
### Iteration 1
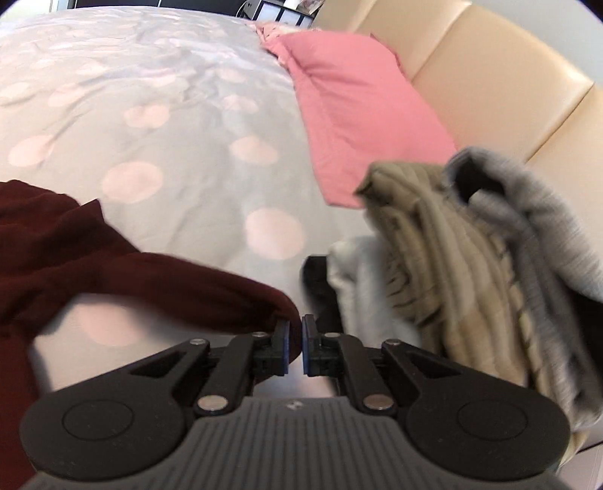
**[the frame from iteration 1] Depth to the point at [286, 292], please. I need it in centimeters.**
27.4 centimetres


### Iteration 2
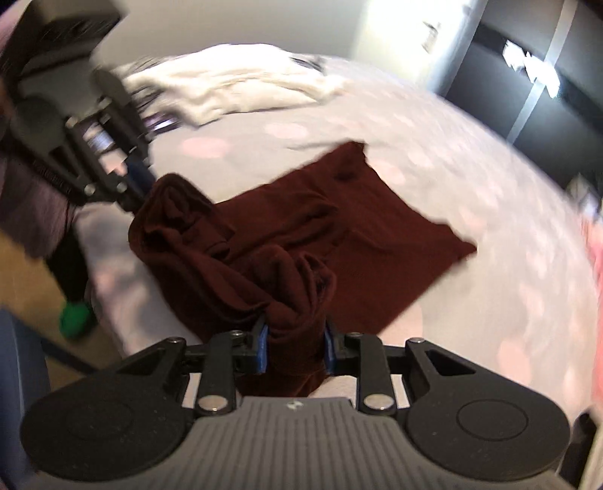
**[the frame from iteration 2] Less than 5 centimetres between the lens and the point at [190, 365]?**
No

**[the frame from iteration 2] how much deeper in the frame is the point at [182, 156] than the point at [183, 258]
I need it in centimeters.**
24.4 centimetres

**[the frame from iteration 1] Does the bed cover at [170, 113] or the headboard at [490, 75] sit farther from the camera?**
The headboard

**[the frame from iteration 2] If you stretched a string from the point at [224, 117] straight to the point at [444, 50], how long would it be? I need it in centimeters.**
237.3 centimetres

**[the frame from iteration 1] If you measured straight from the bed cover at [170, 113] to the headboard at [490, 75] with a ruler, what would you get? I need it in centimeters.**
76.0 centimetres

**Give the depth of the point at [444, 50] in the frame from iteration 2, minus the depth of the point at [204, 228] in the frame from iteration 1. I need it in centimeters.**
144.5 centimetres

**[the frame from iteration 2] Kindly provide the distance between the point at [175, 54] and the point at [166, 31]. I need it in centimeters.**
18.0 centimetres

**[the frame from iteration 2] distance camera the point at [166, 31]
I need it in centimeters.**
115.2 centimetres

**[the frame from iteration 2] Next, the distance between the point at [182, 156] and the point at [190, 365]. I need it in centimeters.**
41.1 centimetres

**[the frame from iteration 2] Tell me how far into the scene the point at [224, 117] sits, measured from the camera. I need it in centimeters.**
49.5 centimetres

